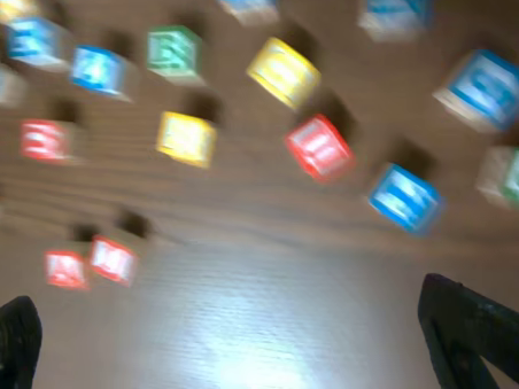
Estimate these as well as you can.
To reach the animal-picture cube at (316, 144), does the blue-faced cube at (405, 199) need to go left or right, judging by the image?
=> left
Is the yellow cube at (186, 141) positioned to the left of the end effector? Answer yes or no.
=> yes
